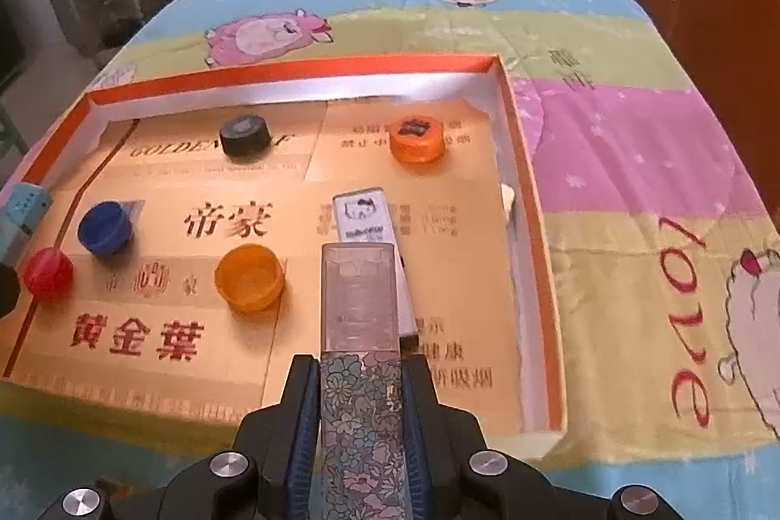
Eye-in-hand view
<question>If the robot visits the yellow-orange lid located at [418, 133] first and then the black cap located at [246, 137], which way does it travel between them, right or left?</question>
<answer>left</answer>
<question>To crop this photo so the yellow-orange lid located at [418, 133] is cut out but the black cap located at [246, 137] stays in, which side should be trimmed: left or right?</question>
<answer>right</answer>
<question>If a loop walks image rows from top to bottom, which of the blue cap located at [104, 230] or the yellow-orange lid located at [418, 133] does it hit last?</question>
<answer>the blue cap</answer>
